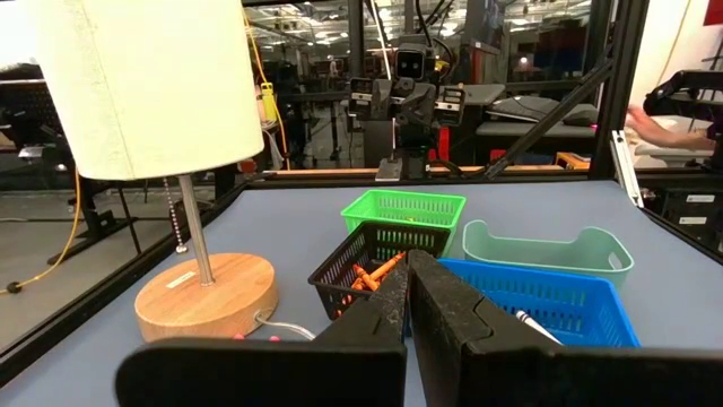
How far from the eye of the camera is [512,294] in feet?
1.13

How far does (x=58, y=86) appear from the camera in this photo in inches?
10.01

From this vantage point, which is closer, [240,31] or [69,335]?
[240,31]

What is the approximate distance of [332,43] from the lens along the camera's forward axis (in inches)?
115.47

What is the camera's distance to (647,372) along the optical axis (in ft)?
0.11

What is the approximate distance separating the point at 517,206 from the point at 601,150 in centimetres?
22.4

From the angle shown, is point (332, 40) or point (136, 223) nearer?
point (136, 223)

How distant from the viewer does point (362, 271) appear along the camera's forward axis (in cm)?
41.6

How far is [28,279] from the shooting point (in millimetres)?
2040

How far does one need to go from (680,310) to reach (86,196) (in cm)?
315.1

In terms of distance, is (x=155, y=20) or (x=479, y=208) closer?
(x=155, y=20)

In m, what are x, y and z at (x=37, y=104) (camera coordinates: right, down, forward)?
(-1.839, -0.575, 2.036)

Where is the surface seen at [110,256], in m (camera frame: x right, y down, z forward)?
(-1.616, 0.312, 2.298)

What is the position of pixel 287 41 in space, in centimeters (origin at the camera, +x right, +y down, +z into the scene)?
(-63.6, -136.0, 299.2)

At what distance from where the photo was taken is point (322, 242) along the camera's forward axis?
1.751 ft

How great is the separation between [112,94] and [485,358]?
0.30m

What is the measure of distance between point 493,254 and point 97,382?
415 mm

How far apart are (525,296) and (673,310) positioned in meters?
0.16

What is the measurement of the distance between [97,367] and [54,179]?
12.941 feet

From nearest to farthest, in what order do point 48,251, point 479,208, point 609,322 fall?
point 609,322
point 479,208
point 48,251

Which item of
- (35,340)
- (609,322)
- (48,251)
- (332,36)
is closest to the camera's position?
(609,322)

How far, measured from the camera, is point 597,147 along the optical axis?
69.0 centimetres

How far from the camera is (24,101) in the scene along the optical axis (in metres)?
2.03
